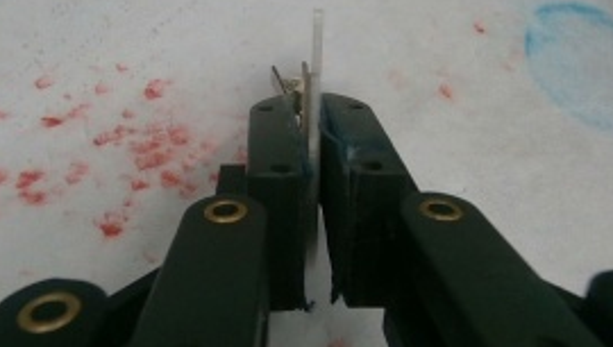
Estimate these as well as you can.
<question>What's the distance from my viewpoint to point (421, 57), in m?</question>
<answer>around 0.141m</answer>
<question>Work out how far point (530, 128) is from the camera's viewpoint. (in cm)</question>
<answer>around 13.6cm</answer>
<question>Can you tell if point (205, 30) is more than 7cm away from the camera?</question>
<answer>yes</answer>
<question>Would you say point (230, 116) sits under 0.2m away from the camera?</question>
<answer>yes</answer>
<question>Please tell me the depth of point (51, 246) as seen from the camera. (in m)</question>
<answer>around 0.099m</answer>
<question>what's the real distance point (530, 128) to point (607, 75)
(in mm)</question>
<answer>around 37mm</answer>
